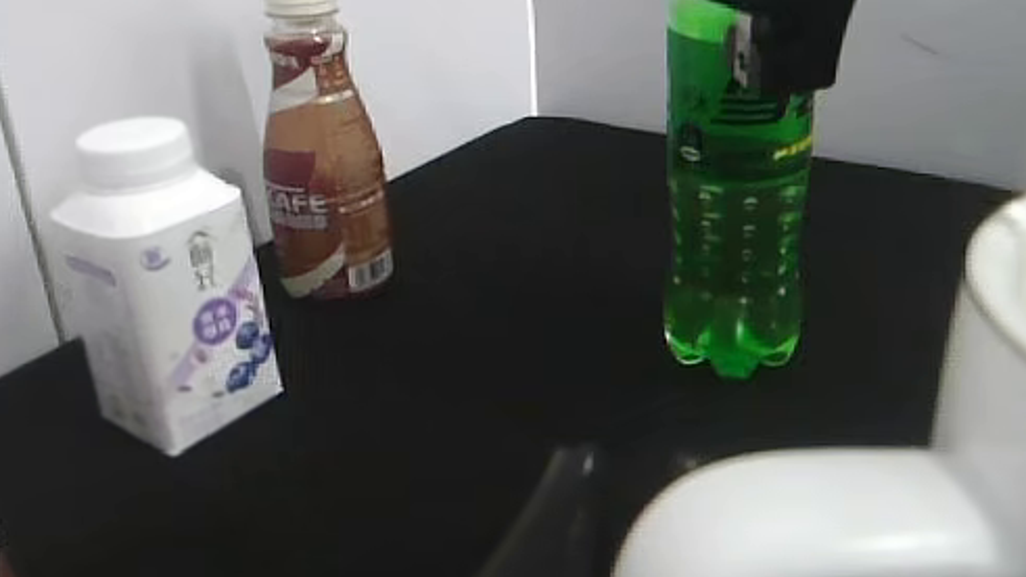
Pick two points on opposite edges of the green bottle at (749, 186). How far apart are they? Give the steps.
True size: about 6.1 cm
Edges: (669, 185), (807, 187)
Size in pixels = sqrt((807 - 669)^2 + (187 - 185)^2) = 138 px
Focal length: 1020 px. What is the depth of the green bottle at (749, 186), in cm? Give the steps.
Depth = focal length * true size / size in pixels = 1020 * 6.1 / 138 = 45.1 cm
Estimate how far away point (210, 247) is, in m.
0.414
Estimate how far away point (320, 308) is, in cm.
53.3
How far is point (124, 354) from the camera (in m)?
0.413
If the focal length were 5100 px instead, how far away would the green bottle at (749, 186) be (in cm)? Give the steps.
Depth = focal length * true size / size in pixels = 5100 * 6.1 / 138 = 225.4 cm
